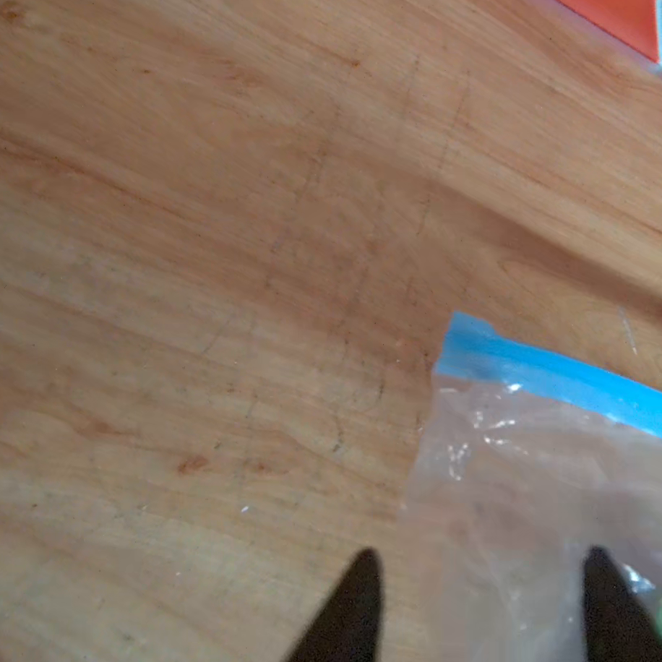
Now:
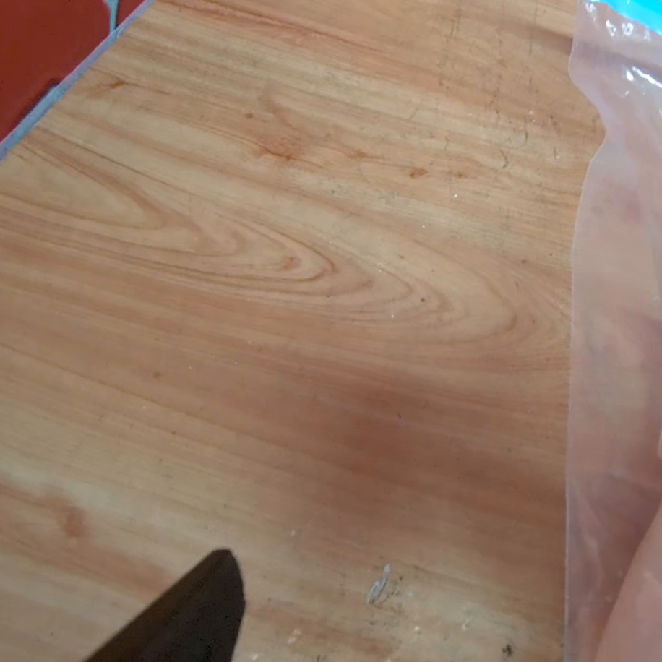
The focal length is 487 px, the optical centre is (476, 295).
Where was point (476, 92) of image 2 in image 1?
[320, 305]
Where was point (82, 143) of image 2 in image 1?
out of view
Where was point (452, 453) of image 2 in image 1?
out of view
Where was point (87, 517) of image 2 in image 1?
out of view
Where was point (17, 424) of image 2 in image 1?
out of view
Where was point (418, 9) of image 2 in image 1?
[261, 134]
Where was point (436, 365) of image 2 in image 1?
out of view
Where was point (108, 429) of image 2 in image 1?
out of view
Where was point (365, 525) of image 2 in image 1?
out of view
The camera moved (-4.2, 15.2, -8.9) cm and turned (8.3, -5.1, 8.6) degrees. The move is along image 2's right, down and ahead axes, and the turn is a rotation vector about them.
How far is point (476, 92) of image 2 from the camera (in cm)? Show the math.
Same point in image 1: (320, 305)
Lens distortion: small, but non-square pixels can throw off triangulation
Depth ≈ 28.7 cm
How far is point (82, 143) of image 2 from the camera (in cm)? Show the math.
Same point in image 1: out of view, so can't triangulate
Depth ≈ 23.2 cm
